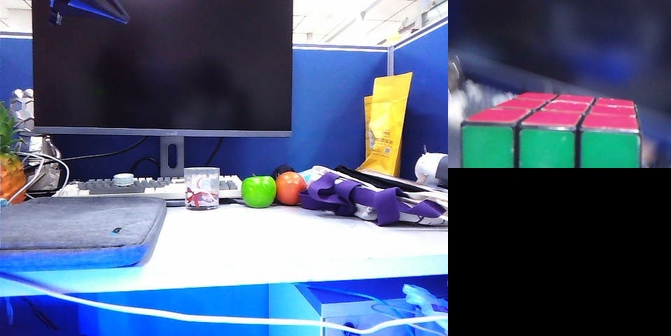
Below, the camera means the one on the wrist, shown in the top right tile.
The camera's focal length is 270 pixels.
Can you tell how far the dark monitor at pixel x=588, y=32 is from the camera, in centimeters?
52.1
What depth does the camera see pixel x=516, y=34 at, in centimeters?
57.5
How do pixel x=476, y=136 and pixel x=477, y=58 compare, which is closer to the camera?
pixel x=476, y=136
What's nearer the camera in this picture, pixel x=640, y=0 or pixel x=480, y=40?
pixel x=640, y=0
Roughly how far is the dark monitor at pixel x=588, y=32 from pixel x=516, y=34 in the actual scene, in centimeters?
15.6
